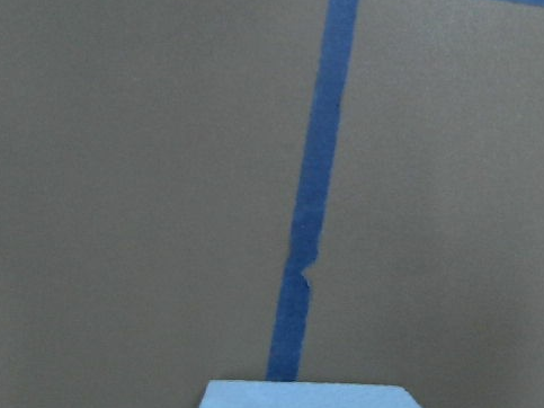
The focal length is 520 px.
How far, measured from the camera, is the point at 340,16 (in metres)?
0.17

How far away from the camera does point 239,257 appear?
16.6 centimetres

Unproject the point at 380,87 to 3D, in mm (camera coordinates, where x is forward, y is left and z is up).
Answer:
(172, -35, 38)

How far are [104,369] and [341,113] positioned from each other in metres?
0.11

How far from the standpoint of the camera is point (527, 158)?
0.17 meters

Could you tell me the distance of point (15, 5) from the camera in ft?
0.57

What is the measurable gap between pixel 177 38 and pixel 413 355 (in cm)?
12.8

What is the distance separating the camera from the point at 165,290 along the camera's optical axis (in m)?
0.16

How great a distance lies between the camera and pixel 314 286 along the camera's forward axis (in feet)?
0.54

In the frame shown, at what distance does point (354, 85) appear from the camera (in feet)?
0.56

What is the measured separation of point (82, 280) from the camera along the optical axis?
0.539 feet

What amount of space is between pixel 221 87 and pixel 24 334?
101 millimetres

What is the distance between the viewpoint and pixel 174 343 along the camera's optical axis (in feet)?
0.54

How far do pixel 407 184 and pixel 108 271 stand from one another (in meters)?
0.10

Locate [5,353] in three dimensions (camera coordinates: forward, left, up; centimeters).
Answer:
(16.2, 8.4, -4.7)

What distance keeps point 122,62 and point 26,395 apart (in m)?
0.11

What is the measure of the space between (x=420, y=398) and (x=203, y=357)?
0.07m

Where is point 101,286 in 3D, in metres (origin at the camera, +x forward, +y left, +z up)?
(0.164, 0.054, -0.026)
